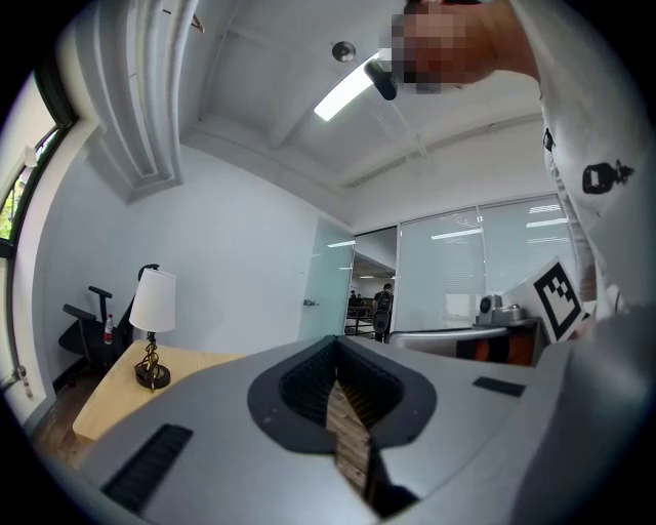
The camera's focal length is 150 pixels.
Q1. Estimate, in the real 3D scene, the distance from point x=330, y=266 to point x=201, y=299. Say it as you would aloud.
A1. one hundred eighty centimetres

Q2. how far point x=352, y=200 from point x=450, y=258
Say it as you would aloud.
A2. two hundred eighteen centimetres

Q3. Could you estimate how far point x=314, y=296 is from the camera? Say it as you would aloud.
A3. two hundred twenty-three centimetres

Q4. How long would a straight line from point x=314, y=296 to point x=327, y=192 be? Say it as you would aloud.
A4. one hundred ninety-two centimetres

Q5. Give the depth of point x=201, y=299 relative to the camera. Say it as you would aloud.
A5. one hundred thirty-two centimetres

